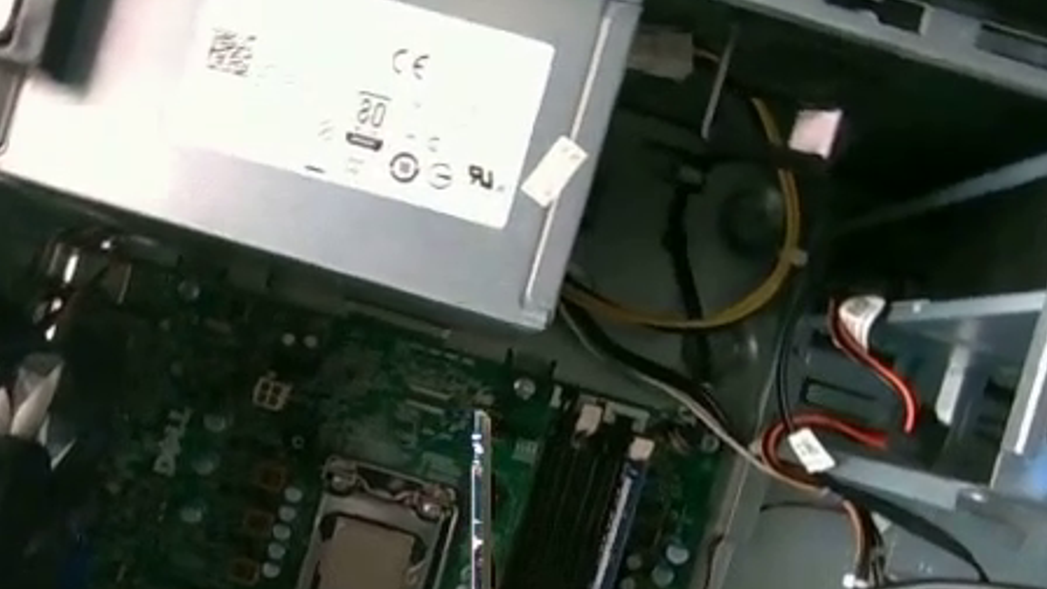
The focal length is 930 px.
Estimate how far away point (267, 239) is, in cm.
20.8
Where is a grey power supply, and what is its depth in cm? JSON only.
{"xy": [354, 92], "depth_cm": 20.7}
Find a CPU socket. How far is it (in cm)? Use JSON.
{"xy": [379, 531], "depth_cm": 34.7}
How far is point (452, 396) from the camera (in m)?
0.35
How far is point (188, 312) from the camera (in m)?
0.35
